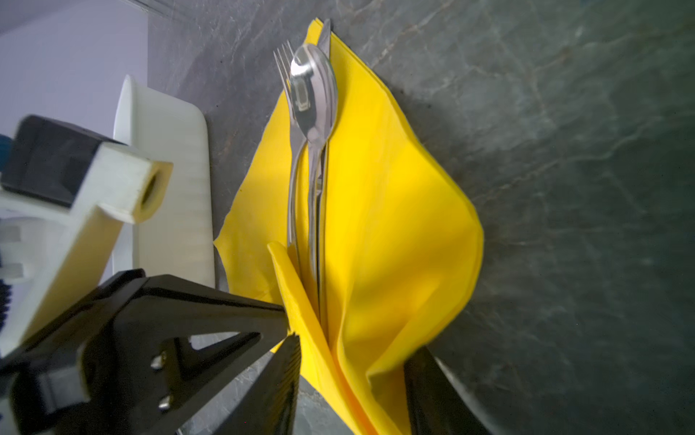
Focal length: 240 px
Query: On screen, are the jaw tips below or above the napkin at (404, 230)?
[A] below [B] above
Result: [A] below
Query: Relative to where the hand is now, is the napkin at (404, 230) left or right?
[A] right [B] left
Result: [A] right
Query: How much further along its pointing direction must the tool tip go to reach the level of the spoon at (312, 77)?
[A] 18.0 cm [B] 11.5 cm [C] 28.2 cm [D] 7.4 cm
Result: [D] 7.4 cm
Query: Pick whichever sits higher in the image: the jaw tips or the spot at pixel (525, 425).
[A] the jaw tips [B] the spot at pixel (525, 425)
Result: [A] the jaw tips
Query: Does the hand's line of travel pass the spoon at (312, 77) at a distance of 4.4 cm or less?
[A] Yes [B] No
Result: [B] No
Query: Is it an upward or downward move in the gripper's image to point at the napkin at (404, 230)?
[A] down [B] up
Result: [B] up
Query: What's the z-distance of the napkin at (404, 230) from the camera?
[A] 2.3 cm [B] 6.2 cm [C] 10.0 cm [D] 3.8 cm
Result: [C] 10.0 cm
